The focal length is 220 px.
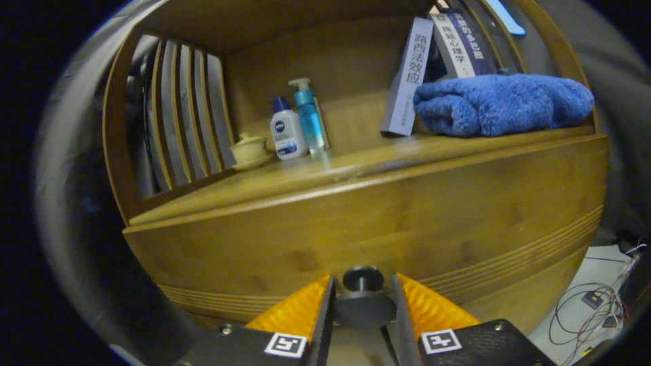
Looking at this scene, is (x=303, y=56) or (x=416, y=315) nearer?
(x=416, y=315)

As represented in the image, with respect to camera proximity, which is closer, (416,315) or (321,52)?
(416,315)

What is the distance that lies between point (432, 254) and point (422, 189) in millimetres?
51

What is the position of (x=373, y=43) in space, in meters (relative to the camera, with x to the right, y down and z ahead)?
(0.101, -0.413, 0.457)

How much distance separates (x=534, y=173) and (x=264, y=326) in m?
0.198

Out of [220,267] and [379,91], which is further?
[379,91]

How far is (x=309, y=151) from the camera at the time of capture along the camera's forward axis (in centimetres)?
47.9

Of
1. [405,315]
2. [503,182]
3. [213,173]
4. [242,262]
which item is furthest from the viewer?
[213,173]

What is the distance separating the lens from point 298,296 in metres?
0.110

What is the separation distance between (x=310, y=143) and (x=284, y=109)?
102mm

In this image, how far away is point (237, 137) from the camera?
1.712ft

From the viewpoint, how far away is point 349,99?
506 mm

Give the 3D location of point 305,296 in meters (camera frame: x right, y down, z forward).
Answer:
(-0.014, 0.072, 0.110)

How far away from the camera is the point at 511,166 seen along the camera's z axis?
10.8cm

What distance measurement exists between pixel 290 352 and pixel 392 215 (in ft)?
0.310

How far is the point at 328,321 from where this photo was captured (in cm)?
9.1

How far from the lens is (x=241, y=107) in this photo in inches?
20.60

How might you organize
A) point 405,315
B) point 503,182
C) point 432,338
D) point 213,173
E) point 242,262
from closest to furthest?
point 432,338 → point 405,315 → point 503,182 → point 242,262 → point 213,173

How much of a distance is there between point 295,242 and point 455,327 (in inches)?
4.02

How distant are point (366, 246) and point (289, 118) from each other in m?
0.377

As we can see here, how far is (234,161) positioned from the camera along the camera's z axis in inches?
18.45

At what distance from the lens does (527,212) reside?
0.112 m

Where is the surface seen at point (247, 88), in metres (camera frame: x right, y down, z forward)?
(-0.215, -0.282, 0.511)
